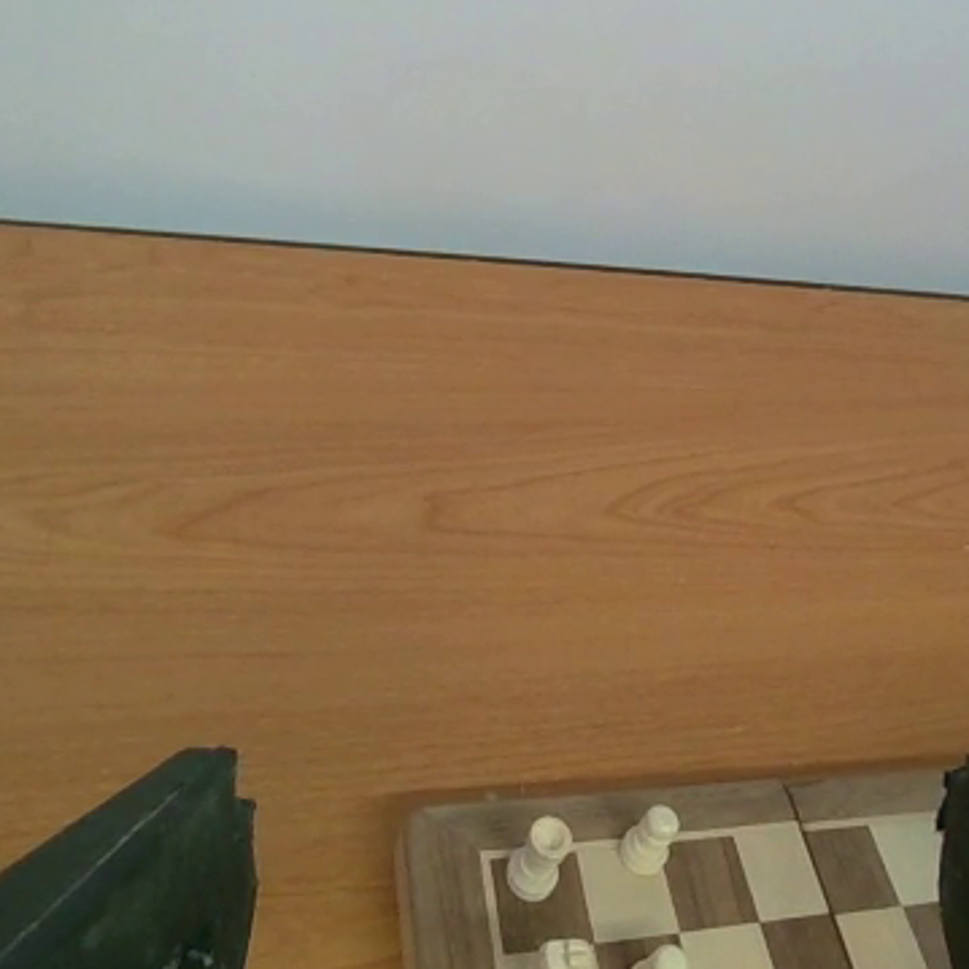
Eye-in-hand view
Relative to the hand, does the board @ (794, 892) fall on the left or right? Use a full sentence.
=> Relative to the end effector, the board @ (794, 892) falls on the right.
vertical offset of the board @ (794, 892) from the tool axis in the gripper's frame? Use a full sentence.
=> For the arm to point straight at the board @ (794, 892), its up/down shift in the tool frame is 22.7cm down.
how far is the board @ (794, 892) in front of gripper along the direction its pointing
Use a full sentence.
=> The axial distance from the jaws to the board @ (794, 892) is 19.6cm.
